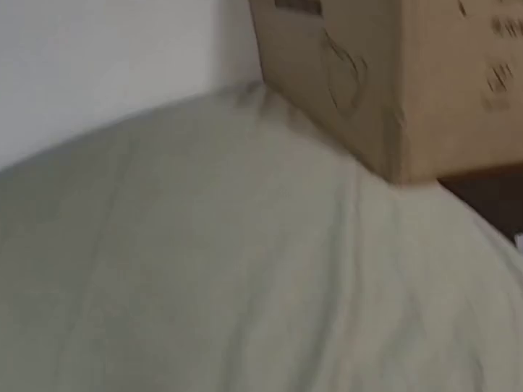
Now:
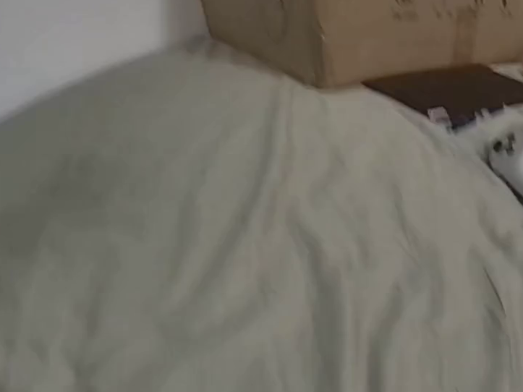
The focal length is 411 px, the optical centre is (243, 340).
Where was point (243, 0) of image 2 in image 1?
[306, 56]
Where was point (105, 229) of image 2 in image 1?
[138, 370]
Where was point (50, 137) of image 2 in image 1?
[82, 202]
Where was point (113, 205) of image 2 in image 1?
[148, 332]
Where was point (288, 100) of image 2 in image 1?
[356, 201]
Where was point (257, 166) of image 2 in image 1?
[320, 306]
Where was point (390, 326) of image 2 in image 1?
out of view
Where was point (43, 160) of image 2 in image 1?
[72, 236]
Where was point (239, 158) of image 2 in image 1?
[298, 288]
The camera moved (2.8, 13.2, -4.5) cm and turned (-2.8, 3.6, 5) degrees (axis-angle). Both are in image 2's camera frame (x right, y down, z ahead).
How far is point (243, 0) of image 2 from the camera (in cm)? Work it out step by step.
Match in image 1: (306, 56)
Lens distortion: too large to triangulate
Depth ≈ 60.3 cm
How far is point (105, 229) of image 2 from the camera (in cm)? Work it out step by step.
Match in image 1: (138, 370)
Lens distortion: too large to triangulate
Depth ≈ 39.9 cm
